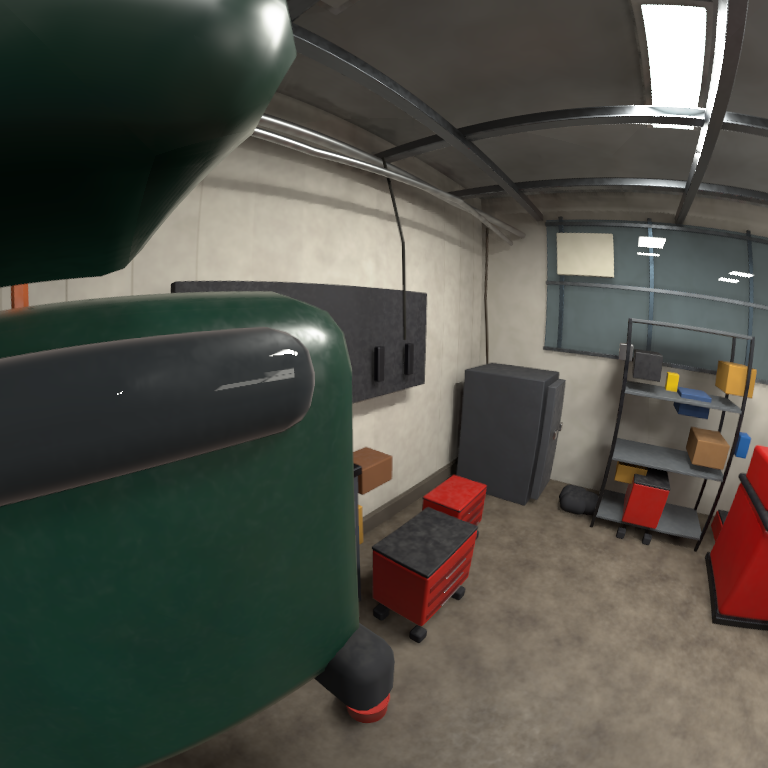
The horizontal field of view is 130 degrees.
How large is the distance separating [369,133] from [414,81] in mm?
897

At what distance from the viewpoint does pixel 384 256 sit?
296.2 cm

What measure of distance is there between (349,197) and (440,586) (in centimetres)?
301.3

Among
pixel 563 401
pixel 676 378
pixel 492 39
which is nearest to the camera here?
pixel 492 39

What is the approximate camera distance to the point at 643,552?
8.124 ft

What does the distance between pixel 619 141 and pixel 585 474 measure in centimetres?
400.9

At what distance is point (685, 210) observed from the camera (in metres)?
2.189

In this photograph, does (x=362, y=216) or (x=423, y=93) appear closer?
(x=423, y=93)

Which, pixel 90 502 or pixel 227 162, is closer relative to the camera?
pixel 90 502

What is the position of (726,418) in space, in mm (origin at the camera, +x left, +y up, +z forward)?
(-4141, -417, 2569)

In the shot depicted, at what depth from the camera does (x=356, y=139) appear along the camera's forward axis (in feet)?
8.003

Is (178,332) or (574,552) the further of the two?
(574,552)

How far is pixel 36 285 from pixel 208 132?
1.990m

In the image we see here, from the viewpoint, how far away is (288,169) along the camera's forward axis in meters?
2.041

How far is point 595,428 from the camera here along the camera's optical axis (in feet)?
12.481

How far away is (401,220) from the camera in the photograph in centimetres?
306.2

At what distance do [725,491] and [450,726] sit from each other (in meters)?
4.245

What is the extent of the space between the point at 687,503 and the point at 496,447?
9.455 ft

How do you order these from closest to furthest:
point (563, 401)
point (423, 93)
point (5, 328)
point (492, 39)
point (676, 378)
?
point (5, 328) < point (492, 39) < point (423, 93) < point (676, 378) < point (563, 401)

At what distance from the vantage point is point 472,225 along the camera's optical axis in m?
4.179

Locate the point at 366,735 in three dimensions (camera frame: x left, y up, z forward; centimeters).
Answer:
(10.0, -199.9, 117.3)

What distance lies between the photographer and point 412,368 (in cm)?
301.8

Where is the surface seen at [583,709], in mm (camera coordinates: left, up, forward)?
(-1241, -2025, 1124)
